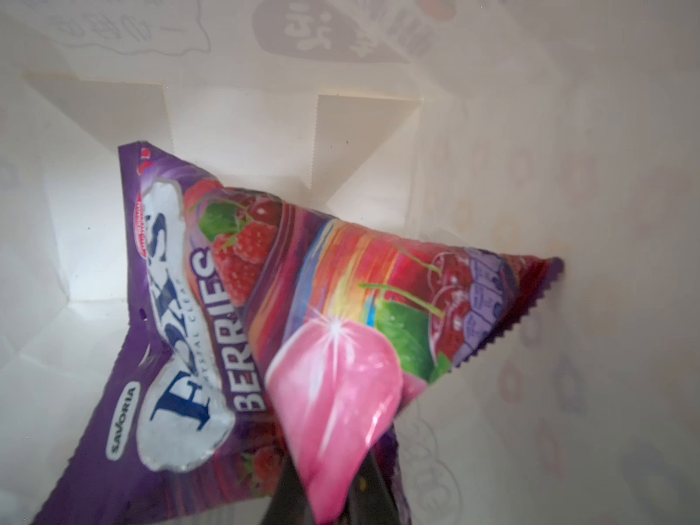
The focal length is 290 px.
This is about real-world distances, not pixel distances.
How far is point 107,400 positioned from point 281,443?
8.6cm

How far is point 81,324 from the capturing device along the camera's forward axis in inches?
6.32

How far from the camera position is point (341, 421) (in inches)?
2.85

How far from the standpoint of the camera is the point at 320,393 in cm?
7.8

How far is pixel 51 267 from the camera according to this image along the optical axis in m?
0.16

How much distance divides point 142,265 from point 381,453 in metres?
0.12

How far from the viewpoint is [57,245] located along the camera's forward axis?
157mm

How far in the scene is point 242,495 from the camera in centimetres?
9.5

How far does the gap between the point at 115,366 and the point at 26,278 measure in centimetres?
8.0

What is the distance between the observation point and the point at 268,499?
93mm

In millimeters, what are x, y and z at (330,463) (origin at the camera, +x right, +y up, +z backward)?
(-5, -43, -68)

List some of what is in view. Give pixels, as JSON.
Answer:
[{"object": "purple packet", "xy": [189, 346]}]

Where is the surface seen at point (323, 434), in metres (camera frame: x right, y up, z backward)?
(-0.006, -0.038, -0.070)

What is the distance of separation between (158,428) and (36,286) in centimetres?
12.3

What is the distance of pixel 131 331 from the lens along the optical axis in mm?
137
